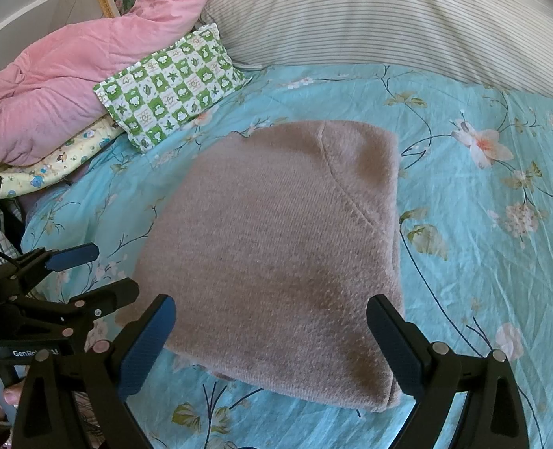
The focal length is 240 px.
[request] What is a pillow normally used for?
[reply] Resting the head on
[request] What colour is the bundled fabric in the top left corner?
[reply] The bundled fabric is pink.
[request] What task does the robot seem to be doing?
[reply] Folding or handling a piece of cloth
[request] What's the camera's distance to the green-and-white checked pillow located at column 171, row 87? (Unit: millimeters)
[reply] 433
